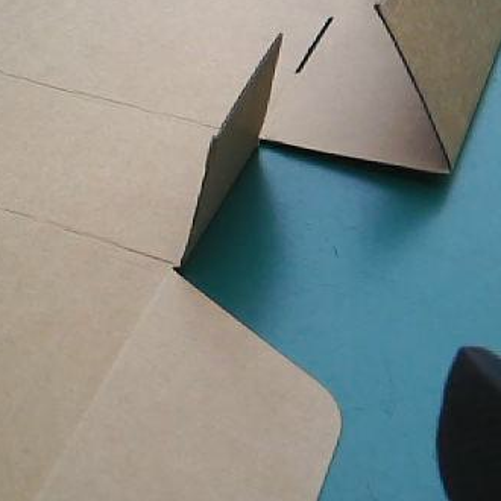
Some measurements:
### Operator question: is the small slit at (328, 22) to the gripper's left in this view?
no

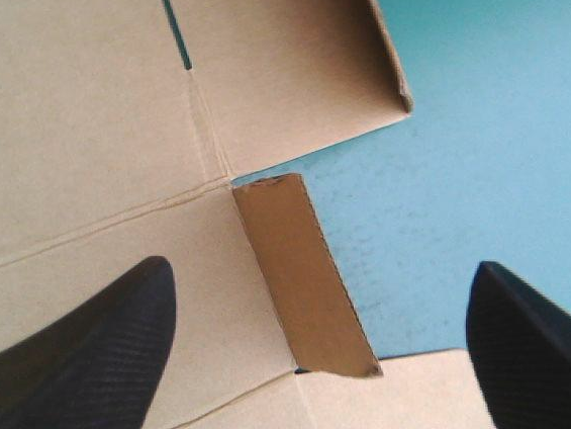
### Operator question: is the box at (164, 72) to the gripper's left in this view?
yes

